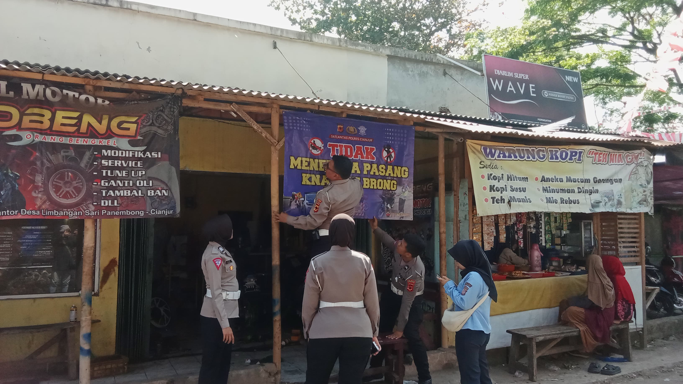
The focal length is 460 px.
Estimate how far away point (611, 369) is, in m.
6.055
